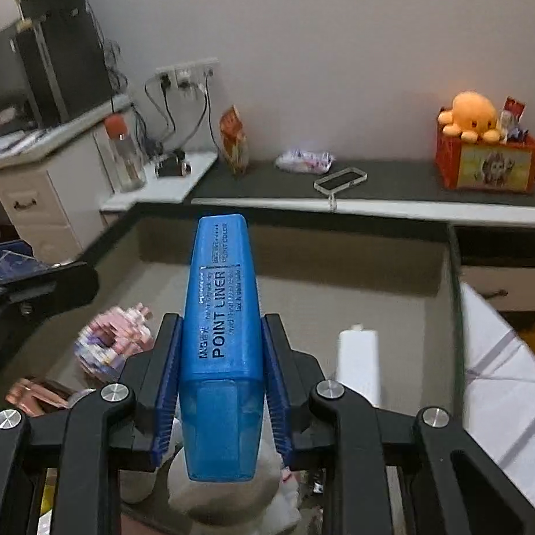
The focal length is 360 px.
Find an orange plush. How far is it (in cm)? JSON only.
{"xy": [472, 117], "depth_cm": 75.8}
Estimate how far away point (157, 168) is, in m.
1.20
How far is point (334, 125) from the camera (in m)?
1.12
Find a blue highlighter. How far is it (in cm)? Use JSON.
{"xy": [220, 384], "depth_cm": 9.4}
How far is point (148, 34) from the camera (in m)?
1.12
